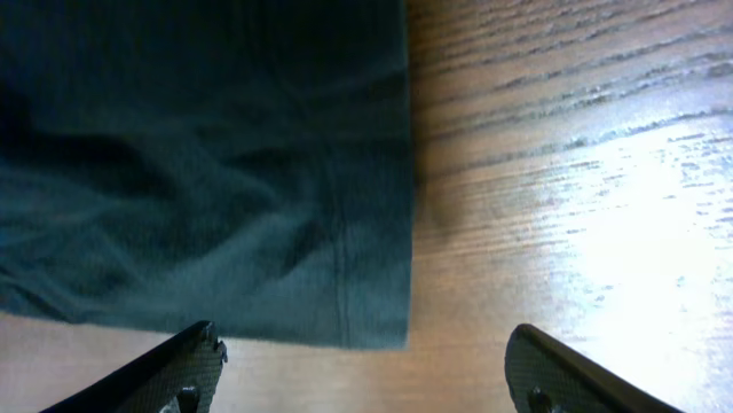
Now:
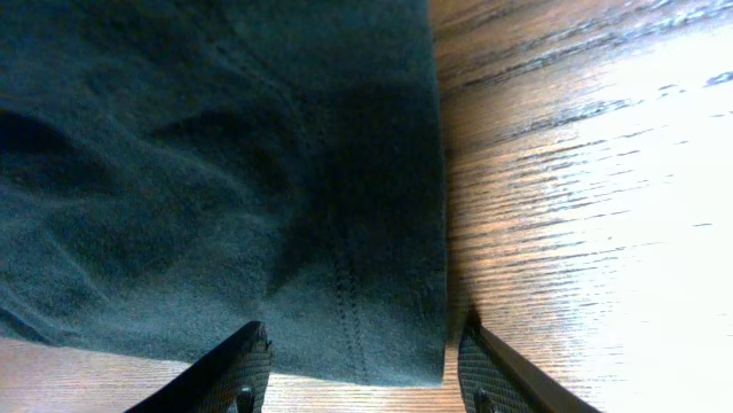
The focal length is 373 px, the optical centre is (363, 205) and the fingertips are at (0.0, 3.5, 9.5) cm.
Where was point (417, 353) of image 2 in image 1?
[389, 322]
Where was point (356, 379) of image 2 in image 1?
[341, 345]
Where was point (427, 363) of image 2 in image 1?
[395, 329]
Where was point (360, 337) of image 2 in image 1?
[348, 310]
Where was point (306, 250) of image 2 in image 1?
[315, 242]
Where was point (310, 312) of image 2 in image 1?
[310, 291]
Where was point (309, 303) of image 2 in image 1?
[311, 283]
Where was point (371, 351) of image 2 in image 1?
[355, 322]
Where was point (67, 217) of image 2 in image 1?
[120, 214]
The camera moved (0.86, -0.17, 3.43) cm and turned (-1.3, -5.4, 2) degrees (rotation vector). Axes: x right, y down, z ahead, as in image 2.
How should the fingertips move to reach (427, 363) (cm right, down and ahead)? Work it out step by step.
In image 1: (395, 329)
Lens distortion: small
With the camera's turn undone = (395, 329) rotated by (1.3, 5.4, -2) degrees = (435, 319)
Parallax in y = 319 - 363 = -44 px
Pixels from centre = 319 - 205 = 114 px
Depth = (focal length * move down - pixels from centre * move ahead) / parallax = (373 * (-0.17) - 114 * 3.43) / (-44) = (-63.41 - 391.02) / (-44) = -454.43 / (-44) = 10.3 cm
Right of the camera = (x - centre x) * depth / focal length = (427 - 363) * 10.3 / 373 = 1.8 cm
Down from the camera = (y - centre y) * depth / focal length = (363 - 205) * 10.3 / 373 = 4.4 cm
From the fingertips = (right, down, depth) - fingertips = (1.8, 4.4, 10.3) - (0.0, 3.5, 9.5) = (1.8, 0.9, 0.8) cm
Between the fingers? maybe
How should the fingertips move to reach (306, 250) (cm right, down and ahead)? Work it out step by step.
In image 1: (315, 242)
Lens distortion: small
With the camera's turn undone = (315, 242) rotated by (1.3, 5.4, -2) degrees = (352, 234)
Parallax in x = 352 - 306 = 46 px
Pixels from centre = 352 - 363 = -11 px
Depth = (focal length * move right - pixels from centre * move ahead) / parallax = (373 * 0.86 - (-11) * 3.43) / 46 = (320.78 - (-37.73)) / 46 = 358.51 / 46 = 7.8 cm
Right of the camera = (x - centre x) * depth / focal length = (306 - 363) * 7.8 / 373 = -1.2 cm
Down from the camera = (y - centre y) * depth / focal length = (250 - 205) * 7.8 / 373 = 0.9 cm
From the fingertips = (right, down, depth) - fingertips = (-1.2, 0.9, 7.8) - (0.0, 3.5, 9.5) = (-1.2, -2.6, -1.7) cm
Between the fingers? no
